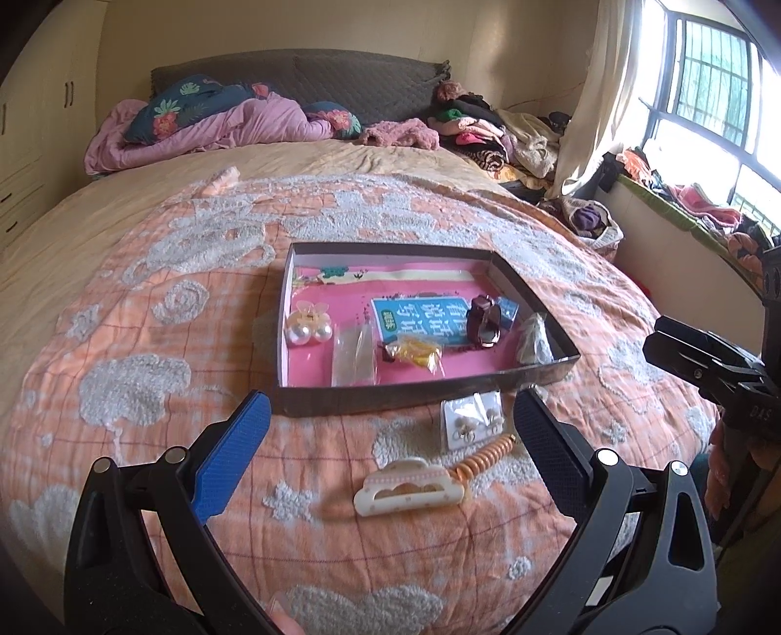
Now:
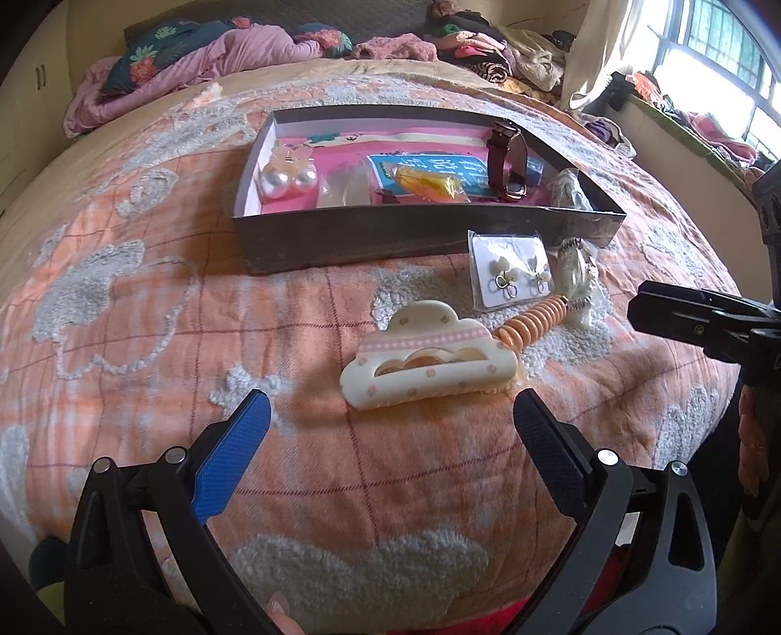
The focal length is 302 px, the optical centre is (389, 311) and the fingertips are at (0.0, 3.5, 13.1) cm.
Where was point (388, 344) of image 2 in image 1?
[383, 479]
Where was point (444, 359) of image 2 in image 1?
[417, 489]
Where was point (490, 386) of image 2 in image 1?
[446, 504]
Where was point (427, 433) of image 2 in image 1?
[404, 529]
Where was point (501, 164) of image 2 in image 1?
[476, 329]
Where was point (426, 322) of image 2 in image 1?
[407, 468]
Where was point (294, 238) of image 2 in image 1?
[319, 400]
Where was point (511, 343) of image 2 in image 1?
[464, 475]
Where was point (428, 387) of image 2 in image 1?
[406, 505]
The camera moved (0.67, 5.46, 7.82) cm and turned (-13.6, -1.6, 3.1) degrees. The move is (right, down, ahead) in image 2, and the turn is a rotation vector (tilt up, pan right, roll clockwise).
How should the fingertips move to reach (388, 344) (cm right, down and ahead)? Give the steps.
In image 1: (383, 479)
Lens distortion: too large to triangulate
Estimated depth ~ 12.7 cm
Right of the camera = (x - centre x) * depth / focal length = (388 - 389) * 12.7 / 302 = 0.0 cm
Down from the camera = (y - centre y) * depth / focal length = (344 - 311) * 12.7 / 302 = 1.4 cm
From the fingertips = (right, down, depth) - fingertips = (0.0, 1.4, 12.7) - (0.0, 3.5, 13.1) = (0.0, -2.1, -0.4) cm
Would closing now pinch that exact spot? no
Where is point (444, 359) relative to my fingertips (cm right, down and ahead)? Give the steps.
In image 1: (417, 489)
Lens distortion: too large to triangulate
Estimated depth ~ 12.4 cm
Right of the camera = (x - centre x) * depth / focal length = (444 - 389) * 12.4 / 302 = 2.3 cm
Down from the camera = (y - centre y) * depth / focal length = (359 - 311) * 12.4 / 302 = 2.0 cm
From the fingertips = (right, down, depth) - fingertips = (2.3, 2.0, 12.4) - (0.0, 3.5, 13.1) = (2.3, -1.5, -0.7) cm
Would closing now pinch that exact spot? maybe
